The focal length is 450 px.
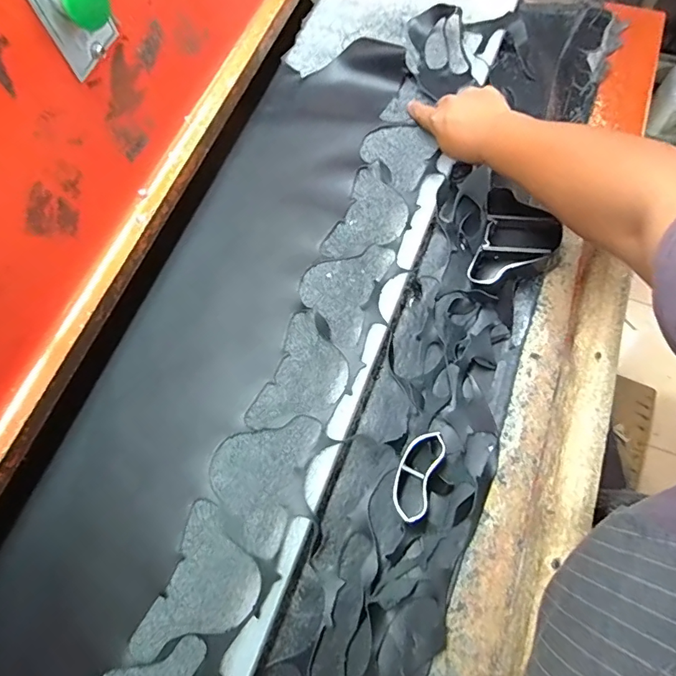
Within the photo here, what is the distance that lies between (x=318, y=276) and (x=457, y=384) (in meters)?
0.196

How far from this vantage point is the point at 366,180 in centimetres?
56.3

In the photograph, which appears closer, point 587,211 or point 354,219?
point 587,211

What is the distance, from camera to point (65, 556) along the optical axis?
0.434 meters

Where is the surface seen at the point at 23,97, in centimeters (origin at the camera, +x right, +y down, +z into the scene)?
(-23.0, -17.6, 33.0)

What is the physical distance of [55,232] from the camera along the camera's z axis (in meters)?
0.400

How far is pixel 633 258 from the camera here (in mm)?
363

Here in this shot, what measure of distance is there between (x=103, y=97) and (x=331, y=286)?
0.274 meters

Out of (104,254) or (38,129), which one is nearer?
(38,129)

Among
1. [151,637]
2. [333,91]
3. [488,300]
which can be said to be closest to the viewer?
[151,637]

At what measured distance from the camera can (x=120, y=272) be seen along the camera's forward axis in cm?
45.8

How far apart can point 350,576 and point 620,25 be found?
2.757 ft

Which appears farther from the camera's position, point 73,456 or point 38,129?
point 73,456

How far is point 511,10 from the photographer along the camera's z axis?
678 millimetres

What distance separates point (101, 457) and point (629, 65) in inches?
32.83

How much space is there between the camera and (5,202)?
34.3cm

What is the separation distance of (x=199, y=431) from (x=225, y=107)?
377mm

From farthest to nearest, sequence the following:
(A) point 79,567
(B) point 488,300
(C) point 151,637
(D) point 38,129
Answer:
(B) point 488,300, (A) point 79,567, (C) point 151,637, (D) point 38,129

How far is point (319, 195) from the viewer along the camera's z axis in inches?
21.60

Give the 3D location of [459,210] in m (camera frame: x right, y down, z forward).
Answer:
(0.155, -0.162, 0.575)

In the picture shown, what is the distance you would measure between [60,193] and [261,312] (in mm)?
213

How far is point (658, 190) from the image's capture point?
334 mm

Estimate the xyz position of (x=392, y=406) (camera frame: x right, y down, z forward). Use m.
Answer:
(0.059, 0.074, 0.492)
